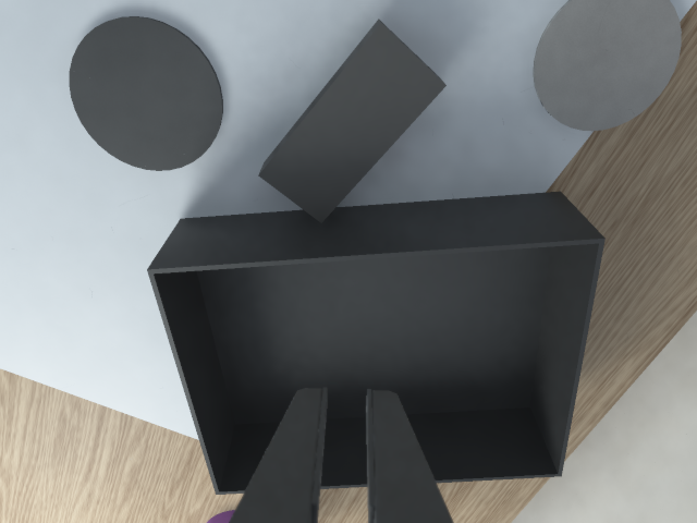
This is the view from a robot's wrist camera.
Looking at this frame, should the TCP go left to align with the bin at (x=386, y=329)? no
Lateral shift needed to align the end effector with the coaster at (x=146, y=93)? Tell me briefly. Looks like 13.7 cm to the left.
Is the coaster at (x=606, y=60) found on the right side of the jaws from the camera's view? yes
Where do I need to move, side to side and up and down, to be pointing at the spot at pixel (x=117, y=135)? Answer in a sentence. Translate 16.3 cm to the left and 1.4 cm up.
